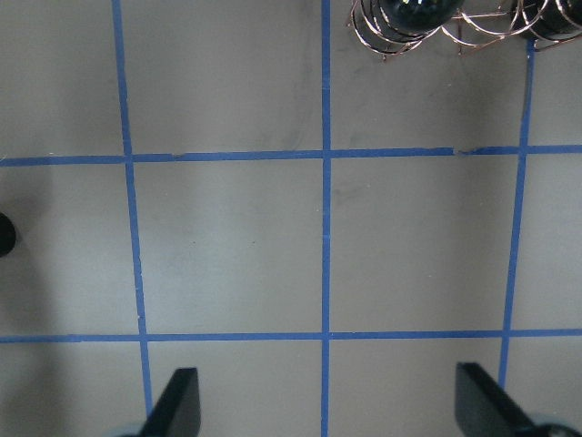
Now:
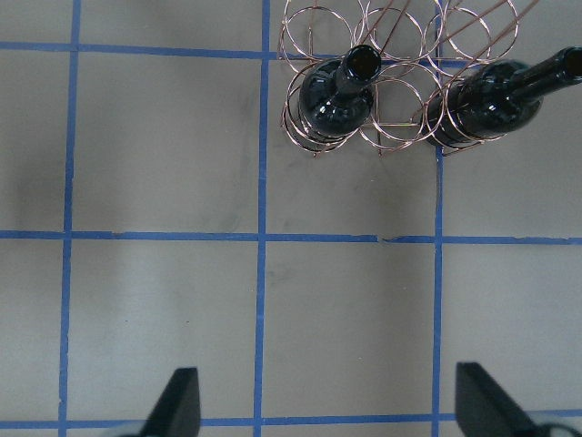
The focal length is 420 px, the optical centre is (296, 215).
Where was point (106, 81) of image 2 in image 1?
out of view
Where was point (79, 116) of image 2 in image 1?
[125, 28]
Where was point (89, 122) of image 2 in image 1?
[136, 34]
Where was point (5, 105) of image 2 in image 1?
[48, 20]
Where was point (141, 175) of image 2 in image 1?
[196, 91]
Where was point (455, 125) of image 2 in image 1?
[562, 10]
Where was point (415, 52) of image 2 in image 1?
out of view
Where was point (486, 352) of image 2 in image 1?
[566, 269]
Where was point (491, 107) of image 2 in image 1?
out of view
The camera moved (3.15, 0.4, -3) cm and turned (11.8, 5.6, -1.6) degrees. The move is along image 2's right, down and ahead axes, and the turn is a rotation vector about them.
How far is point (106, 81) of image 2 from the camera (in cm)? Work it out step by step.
In image 1: out of view, so can't triangulate
Depth ~ 53.3 cm
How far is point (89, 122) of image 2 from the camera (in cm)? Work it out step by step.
In image 1: (136, 34)
Lens distortion: small
Without the rotation = (136, 34) rotated by (-11.8, -5.6, 1.6) degrees = (103, 120)
Shift in x = 103 - 89 = 14 px
Pixels from centre = 103 - 296 = -193 px
Depth = (focal length * move right - pixels from centre * move ahead) / shift = (420 * 3.15 - (-193) * (-3)) / 14 = (1323 - 579) / 14 = 744 / 14 = 53.1 cm
